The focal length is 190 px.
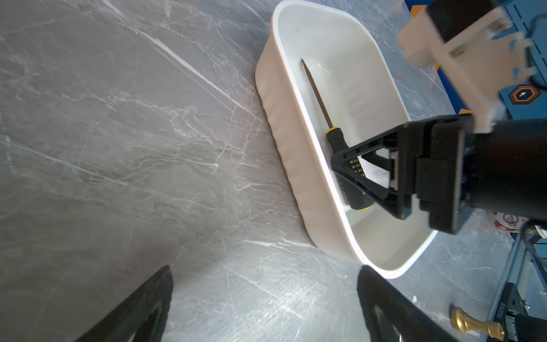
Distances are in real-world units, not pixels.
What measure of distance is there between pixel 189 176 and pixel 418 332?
0.514 ft

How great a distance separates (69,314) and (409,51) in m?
0.277

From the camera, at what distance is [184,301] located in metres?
0.137

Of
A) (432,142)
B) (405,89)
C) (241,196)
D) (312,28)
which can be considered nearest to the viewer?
(432,142)

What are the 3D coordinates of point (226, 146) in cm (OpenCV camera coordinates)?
(-4.0, -1.9, 18.2)

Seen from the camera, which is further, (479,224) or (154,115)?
(479,224)

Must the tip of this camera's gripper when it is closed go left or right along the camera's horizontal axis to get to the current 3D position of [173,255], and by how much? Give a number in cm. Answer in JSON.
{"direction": "left", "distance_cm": 6.9}

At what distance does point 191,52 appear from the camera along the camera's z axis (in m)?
0.189

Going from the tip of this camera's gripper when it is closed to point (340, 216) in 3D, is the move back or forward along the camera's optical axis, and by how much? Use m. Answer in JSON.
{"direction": "forward", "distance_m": 0.048}

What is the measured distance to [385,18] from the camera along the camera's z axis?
45.6cm

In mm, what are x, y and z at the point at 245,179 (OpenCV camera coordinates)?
(-22, 10, 182)

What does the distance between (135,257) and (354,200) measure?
21.7 centimetres

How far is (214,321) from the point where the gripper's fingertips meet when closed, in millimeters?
84

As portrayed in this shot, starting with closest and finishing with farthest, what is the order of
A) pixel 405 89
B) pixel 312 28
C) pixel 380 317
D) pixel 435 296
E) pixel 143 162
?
pixel 380 317, pixel 143 162, pixel 312 28, pixel 435 296, pixel 405 89

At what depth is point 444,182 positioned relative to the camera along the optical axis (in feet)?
0.401

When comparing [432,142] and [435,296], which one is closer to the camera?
[432,142]

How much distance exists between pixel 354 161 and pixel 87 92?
0.818 ft

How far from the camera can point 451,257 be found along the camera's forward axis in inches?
12.79

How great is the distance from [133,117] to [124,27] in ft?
0.261

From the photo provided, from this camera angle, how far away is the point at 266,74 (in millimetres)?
182

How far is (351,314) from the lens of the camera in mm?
201

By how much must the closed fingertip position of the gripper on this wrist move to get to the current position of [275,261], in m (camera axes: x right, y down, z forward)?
(0.007, 0.029, 0.082)

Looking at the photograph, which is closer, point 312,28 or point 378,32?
point 312,28

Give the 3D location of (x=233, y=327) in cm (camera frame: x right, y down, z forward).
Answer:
(-2.7, 11.5, 14.7)

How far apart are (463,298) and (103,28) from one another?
568 millimetres

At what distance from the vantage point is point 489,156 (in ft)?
0.392

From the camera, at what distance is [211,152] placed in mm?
173
